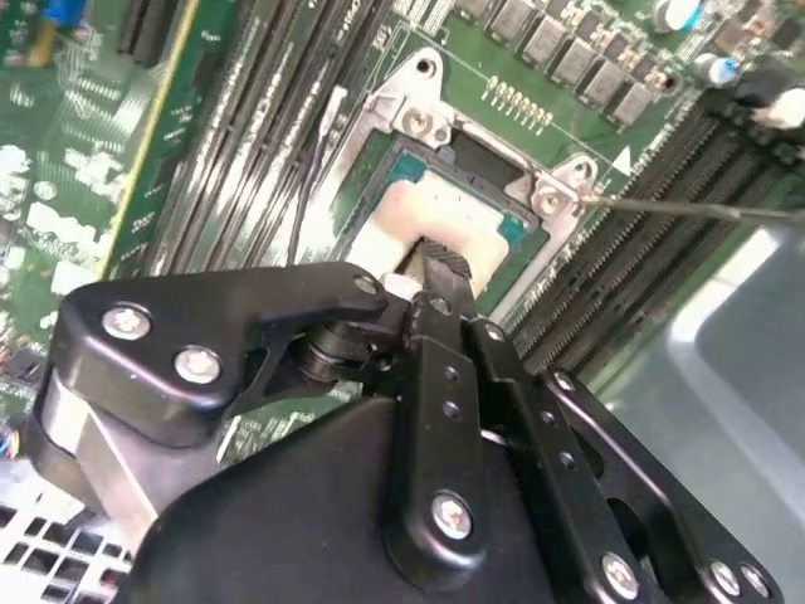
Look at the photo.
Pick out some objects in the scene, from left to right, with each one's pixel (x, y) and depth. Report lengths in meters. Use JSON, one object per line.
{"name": "perforated metal panel", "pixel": [44, 558], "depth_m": 0.223}
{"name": "green motherboard", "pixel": [188, 135], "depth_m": 0.140}
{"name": "silver capacitor", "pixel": [713, 71], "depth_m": 0.134}

